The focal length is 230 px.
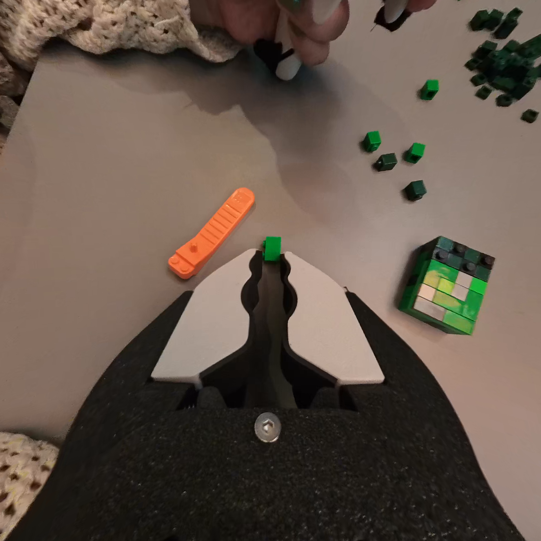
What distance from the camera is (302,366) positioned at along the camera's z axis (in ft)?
0.22

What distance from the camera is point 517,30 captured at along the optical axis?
0.624 ft

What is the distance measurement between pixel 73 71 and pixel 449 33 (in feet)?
1.04

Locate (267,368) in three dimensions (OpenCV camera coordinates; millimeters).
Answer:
(-2, 59, 136)

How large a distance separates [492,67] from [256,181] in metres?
0.20

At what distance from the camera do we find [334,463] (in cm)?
4.4

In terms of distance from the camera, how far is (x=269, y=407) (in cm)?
13.1

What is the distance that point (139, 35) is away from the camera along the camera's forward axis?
6.87 inches

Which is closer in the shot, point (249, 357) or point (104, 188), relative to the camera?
point (249, 357)

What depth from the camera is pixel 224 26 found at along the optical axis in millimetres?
163

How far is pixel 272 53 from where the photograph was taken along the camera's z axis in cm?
16.3

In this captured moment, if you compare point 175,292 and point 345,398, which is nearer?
point 345,398

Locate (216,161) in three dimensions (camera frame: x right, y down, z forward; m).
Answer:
(-0.040, -0.080, 0.168)

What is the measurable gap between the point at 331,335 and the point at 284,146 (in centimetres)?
14.9

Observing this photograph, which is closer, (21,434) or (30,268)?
(21,434)

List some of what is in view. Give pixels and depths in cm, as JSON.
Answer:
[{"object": "orange brick separator", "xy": [213, 232], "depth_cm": 14.9}, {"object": "small bright green brick", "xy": [272, 247], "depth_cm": 14.4}]

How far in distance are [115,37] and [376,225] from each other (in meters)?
0.24

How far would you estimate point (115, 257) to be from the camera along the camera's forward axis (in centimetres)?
15.3
